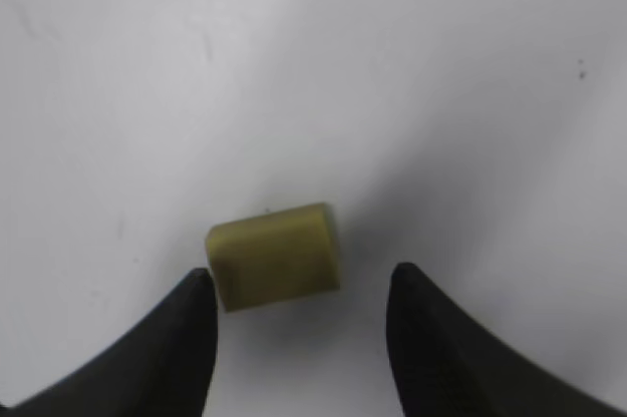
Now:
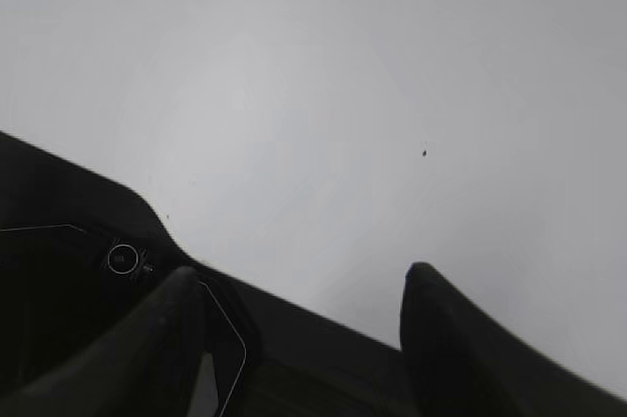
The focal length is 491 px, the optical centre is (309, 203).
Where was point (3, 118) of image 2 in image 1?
out of view
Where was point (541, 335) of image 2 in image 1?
out of view
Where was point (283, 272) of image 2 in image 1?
out of view
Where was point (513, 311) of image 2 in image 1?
out of view
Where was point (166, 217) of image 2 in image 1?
out of view
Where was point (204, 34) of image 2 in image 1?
[232, 188]
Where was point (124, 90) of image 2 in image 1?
[51, 302]
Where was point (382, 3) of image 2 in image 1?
out of view
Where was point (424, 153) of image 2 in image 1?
out of view
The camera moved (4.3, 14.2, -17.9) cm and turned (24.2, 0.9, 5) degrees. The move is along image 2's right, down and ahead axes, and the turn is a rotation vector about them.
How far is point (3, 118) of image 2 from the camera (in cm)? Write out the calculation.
Same point in image 1: out of view, so can't triangulate
Depth by eye ≈ 27.7 cm
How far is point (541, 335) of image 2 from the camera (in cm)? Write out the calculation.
Same point in image 1: out of view, so can't triangulate
Depth by eye ≈ 27.7 cm
